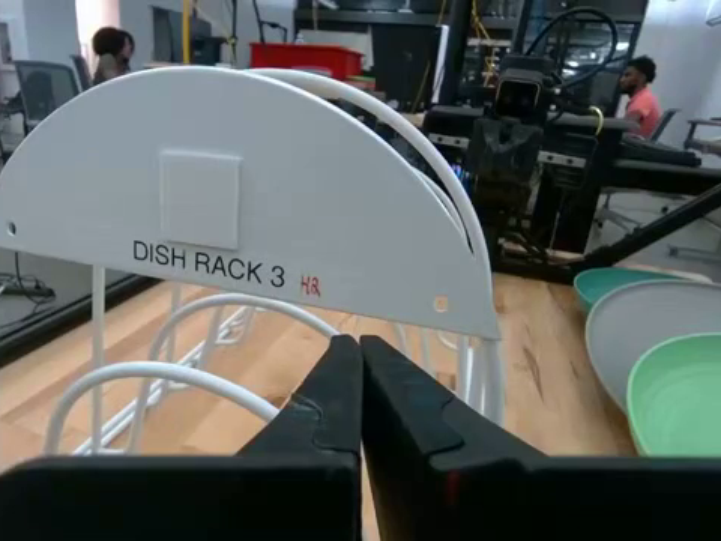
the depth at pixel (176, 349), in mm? 435 millimetres
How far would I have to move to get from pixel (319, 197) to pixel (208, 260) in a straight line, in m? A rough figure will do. 0.03 metres
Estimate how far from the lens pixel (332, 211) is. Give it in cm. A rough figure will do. 12 centimetres
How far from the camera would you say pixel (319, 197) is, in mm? 123 millimetres
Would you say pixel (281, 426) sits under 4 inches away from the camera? yes
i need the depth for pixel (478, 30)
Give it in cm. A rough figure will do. 122 centimetres
